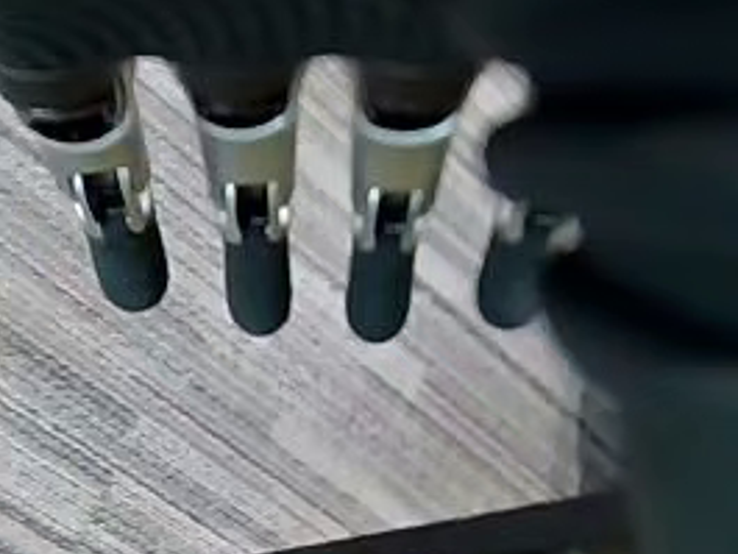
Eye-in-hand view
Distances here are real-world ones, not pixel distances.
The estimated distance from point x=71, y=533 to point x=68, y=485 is 3.0 centimetres.
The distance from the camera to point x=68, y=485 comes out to 54.4 centimetres.
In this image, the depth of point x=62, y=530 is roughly 53.2 centimetres.
